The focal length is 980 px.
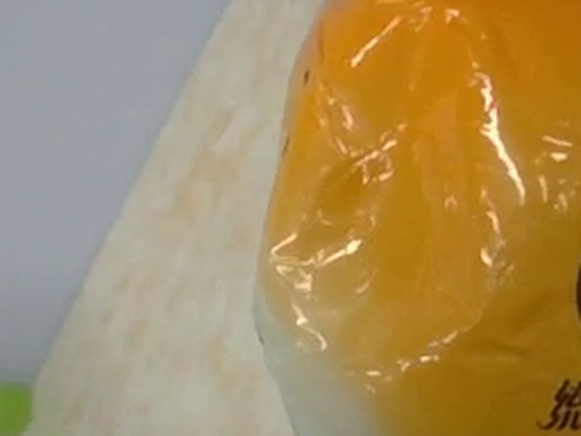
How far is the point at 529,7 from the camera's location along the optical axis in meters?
0.080

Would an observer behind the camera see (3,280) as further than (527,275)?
Yes

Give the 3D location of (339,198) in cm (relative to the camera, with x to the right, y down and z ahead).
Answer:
(0.5, -0.2, 8.6)

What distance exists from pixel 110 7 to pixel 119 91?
55 millimetres

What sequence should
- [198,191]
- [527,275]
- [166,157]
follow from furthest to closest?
1. [166,157]
2. [198,191]
3. [527,275]

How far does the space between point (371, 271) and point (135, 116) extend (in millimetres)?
633

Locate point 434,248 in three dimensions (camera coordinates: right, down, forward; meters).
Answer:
(0.012, 0.003, 0.080)

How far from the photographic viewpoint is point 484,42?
0.080m

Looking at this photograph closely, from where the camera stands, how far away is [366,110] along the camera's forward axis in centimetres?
8.6

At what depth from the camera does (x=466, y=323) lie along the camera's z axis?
0.078 m

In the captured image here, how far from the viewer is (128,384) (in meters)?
0.608

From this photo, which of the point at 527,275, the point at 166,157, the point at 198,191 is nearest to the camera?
the point at 527,275

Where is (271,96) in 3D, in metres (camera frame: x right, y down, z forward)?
(-0.008, -0.070, 0.589)

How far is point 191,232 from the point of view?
611 mm

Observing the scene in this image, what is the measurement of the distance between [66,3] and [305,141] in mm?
602

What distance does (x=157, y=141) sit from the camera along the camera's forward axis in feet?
2.323

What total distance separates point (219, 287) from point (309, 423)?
471mm

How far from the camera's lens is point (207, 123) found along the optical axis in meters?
0.648

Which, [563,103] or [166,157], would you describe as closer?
[563,103]

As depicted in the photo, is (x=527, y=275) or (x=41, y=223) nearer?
(x=527, y=275)

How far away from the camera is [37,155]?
68.9cm
